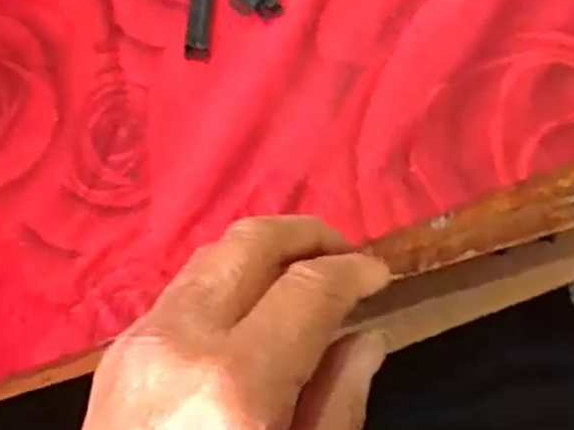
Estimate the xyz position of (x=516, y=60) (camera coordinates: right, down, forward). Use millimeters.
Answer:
(97, -67, 345)

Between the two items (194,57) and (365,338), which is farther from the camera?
(194,57)

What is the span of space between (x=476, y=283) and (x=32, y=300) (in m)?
0.19

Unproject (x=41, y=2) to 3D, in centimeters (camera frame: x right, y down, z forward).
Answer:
(-10.2, -8.9, 30.8)

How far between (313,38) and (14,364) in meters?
0.18

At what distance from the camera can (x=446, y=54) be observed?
339 mm

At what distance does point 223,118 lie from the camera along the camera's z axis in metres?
0.32

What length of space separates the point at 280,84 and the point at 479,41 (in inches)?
3.53

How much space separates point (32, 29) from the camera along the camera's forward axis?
1.004 ft

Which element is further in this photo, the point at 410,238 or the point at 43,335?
the point at 410,238

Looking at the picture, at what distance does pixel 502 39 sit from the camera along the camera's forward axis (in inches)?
13.54

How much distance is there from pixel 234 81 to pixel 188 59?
0.02m

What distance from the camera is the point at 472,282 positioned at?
0.35 m

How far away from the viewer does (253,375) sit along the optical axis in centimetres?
20.3

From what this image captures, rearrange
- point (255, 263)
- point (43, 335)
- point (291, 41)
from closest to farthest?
point (255, 263) < point (43, 335) < point (291, 41)

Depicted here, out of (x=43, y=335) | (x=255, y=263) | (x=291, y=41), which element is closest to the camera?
(x=255, y=263)

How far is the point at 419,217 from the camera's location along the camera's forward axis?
0.33m

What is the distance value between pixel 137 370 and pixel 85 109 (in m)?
0.14

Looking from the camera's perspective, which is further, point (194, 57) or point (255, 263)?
point (194, 57)

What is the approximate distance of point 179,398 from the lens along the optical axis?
0.20m

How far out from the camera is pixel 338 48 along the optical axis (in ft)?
1.08

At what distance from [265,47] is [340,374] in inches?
5.75

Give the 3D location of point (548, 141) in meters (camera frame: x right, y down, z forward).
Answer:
(0.109, -0.032, 0.344)
